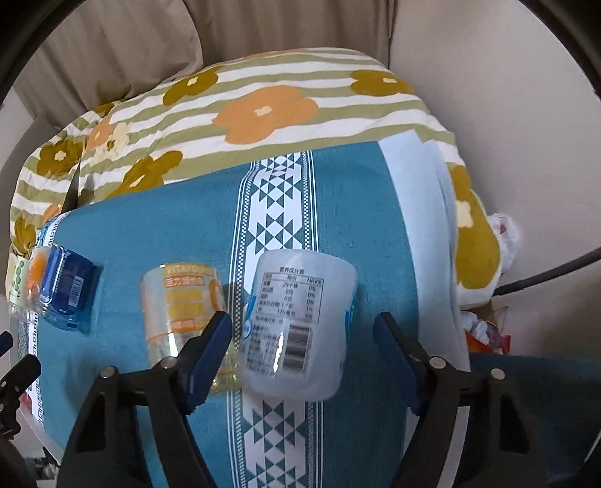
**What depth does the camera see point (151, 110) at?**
0.635 meters

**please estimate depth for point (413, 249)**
0.164 meters

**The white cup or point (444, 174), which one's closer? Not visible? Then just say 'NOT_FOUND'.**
the white cup

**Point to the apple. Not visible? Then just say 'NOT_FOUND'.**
NOT_FOUND

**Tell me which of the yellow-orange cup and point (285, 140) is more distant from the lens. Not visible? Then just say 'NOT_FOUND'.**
point (285, 140)

